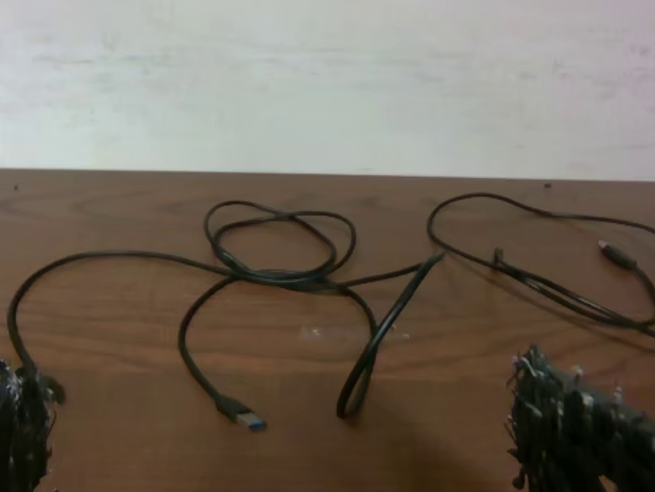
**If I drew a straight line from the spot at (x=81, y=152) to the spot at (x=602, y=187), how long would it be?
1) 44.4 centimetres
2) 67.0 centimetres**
2

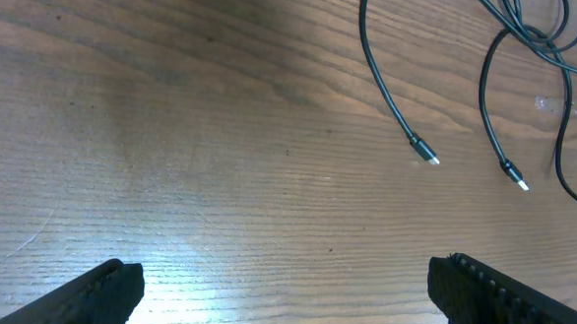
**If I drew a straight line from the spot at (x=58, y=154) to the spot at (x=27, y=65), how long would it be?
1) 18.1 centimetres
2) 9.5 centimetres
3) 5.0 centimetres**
3

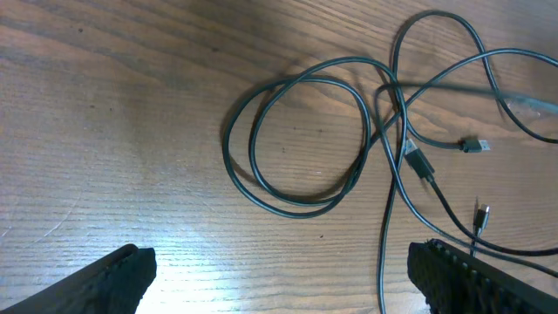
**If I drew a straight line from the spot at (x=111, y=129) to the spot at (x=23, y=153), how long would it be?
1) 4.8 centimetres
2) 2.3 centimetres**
1

